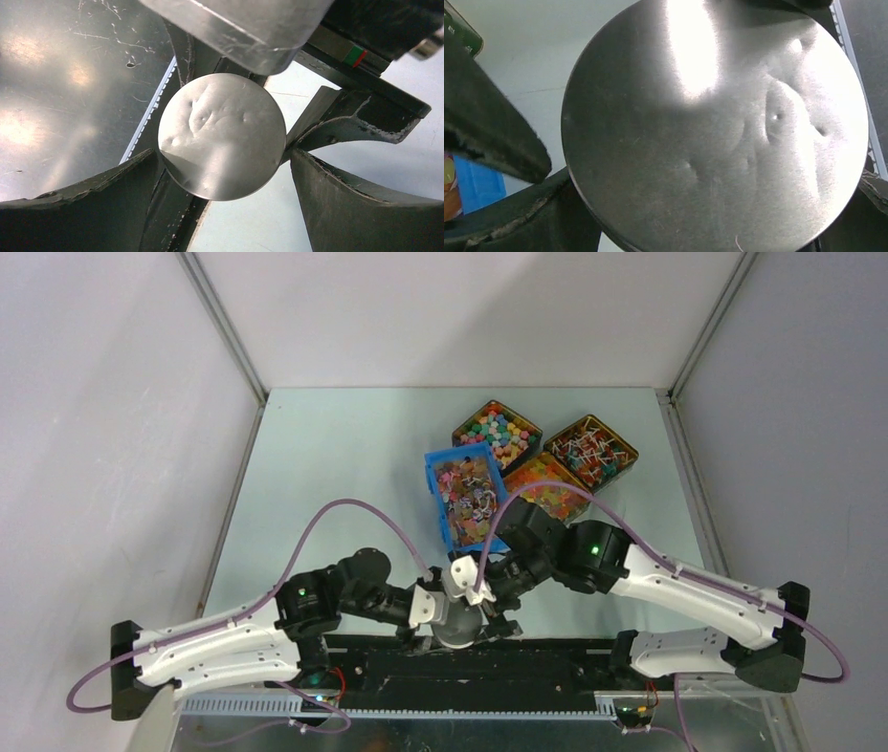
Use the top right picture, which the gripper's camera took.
Operator: How far from the camera would you say the dented round tin @ column 715, row 134 is? Roughly is fine. Don't use digits.
Robot: nine centimetres
Operator: what is distance of the point at column 548, row 202 to the camera
Roughly is fine. Don't use digits.
Robot: nine centimetres
Operator: Can you tell if the point at column 676, row 19 is closer to the camera than the point at column 503, row 239?
Robot: no
Operator: Distance from the dented round tin @ column 715, row 134 to the point at column 548, row 202? Roughly is fine. Don't use digits.
Robot: four centimetres
